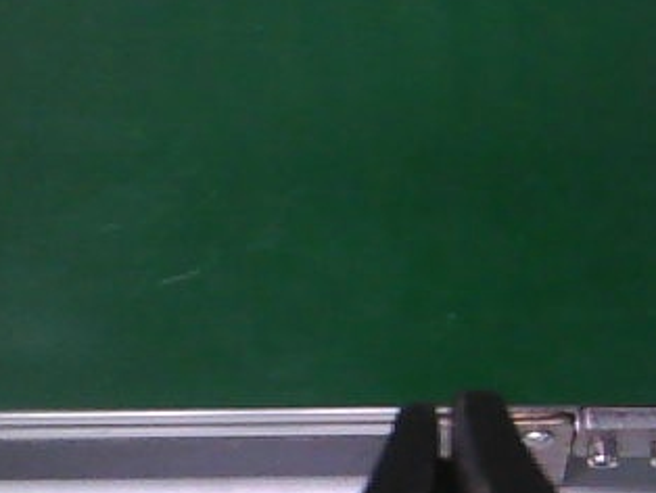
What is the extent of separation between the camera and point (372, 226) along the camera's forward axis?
0.864 feet

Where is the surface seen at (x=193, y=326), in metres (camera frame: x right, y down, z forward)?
(-0.033, 0.020, 0.258)

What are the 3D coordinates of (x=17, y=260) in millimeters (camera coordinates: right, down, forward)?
(-78, 3, 272)

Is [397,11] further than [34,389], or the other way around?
[397,11]

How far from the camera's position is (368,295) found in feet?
0.839

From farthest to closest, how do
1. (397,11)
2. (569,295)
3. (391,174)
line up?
(397,11) → (391,174) → (569,295)

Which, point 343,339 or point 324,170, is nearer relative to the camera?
point 343,339

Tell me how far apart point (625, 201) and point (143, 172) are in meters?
0.127

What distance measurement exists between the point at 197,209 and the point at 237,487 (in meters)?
0.092

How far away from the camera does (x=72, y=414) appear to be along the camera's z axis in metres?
0.255

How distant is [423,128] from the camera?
0.897ft

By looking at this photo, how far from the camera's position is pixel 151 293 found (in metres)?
0.263

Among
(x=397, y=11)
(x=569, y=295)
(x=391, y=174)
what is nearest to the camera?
(x=569, y=295)

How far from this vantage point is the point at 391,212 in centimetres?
26.4

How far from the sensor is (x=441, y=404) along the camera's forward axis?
24.3cm

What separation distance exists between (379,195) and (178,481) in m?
0.112

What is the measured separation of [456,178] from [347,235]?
0.032 metres

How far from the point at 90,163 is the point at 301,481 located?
111 mm

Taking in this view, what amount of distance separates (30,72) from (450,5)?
0.119m

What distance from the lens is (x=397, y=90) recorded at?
11.00 inches

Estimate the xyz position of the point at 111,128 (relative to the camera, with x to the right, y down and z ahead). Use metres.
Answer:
(-0.058, -0.032, 0.285)

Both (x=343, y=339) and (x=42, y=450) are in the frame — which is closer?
(x=343, y=339)

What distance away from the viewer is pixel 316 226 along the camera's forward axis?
0.871 ft
